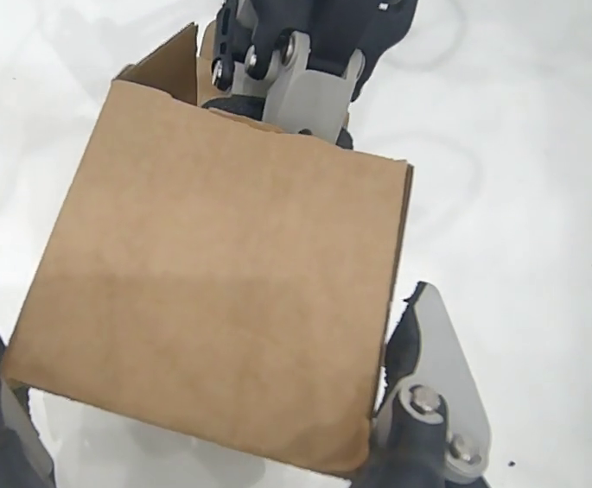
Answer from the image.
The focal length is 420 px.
the carton seen at (226, 287) camera depth	10 cm
pixel (46, 167) camera depth	17 cm
pixel (416, 434) camera depth	8 cm
pixel (393, 246) camera depth	12 cm
pixel (5, 196) camera depth	16 cm
pixel (22, 437) camera depth	7 cm
the carton seen at (226, 287) distance from pixel (218, 147)	4 cm
